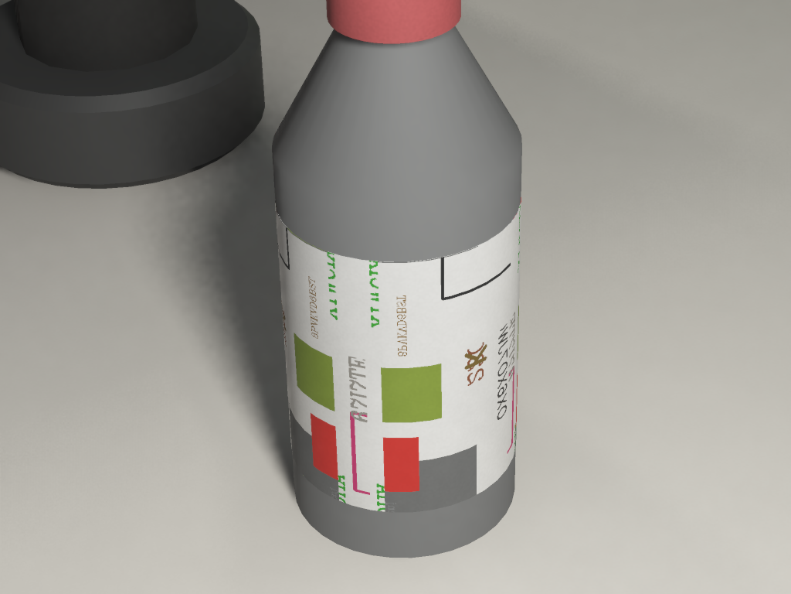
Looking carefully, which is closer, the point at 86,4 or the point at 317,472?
the point at 317,472

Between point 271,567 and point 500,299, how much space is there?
9.1 cm

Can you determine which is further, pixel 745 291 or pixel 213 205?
pixel 213 205

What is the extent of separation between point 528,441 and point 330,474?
0.069 m

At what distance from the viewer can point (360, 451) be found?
43.4 cm

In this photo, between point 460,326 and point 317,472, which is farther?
point 317,472

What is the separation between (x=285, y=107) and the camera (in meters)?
0.653

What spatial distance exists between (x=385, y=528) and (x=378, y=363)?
5.0cm

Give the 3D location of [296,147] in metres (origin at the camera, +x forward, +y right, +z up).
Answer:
(0.404, -0.022, 0.034)

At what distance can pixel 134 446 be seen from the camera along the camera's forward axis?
1.608 feet

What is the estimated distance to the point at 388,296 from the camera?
0.407 metres

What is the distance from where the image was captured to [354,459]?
43.6 centimetres

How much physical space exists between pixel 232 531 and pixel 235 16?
0.783 ft

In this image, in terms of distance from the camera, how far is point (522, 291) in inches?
21.65

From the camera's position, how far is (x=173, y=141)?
1.969ft

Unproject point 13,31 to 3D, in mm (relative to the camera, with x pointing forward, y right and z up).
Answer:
(630, -134, 93)

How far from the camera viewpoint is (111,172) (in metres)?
0.599

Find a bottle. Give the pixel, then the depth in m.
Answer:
[399,282], 0.404 m
